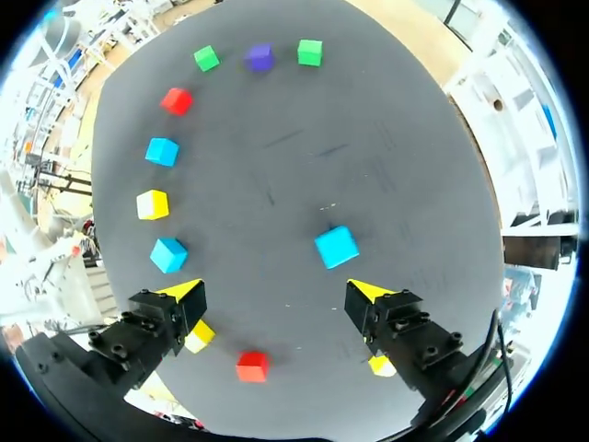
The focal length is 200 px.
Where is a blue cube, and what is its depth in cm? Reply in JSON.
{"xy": [336, 244], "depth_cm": 17.2}
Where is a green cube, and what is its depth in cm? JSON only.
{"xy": [309, 48], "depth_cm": 18.9}
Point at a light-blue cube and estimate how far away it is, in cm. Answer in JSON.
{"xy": [162, 149], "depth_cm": 19.9}
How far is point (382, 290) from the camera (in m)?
0.081
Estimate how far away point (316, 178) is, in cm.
20.8
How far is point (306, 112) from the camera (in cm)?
21.3
